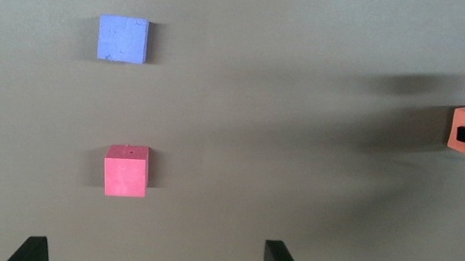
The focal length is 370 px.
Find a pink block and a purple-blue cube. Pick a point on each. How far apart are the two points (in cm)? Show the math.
Pink block: at (127, 161), depth ≈ 52.8 cm
Purple-blue cube: at (123, 35), depth ≈ 48.6 cm
Offset across the image ≈ 17.1 cm
Depth offset = 52.8 − 48.6 = 4.2 cm
Distance = √(offset across the image² + depth offset²) = √(17.1² + 4.2²) = 17.6 cm
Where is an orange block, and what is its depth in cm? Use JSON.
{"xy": [463, 141], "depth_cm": 54.9}
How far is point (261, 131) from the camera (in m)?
0.580
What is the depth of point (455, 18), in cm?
54.3
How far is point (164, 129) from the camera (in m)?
0.577
